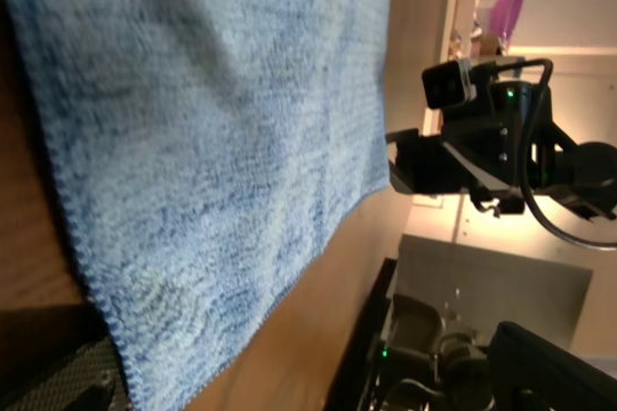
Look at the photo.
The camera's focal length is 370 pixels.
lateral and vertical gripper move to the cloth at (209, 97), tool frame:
3.0 centimetres to the left, 5.2 centimetres up
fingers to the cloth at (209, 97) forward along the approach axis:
4.5 centimetres
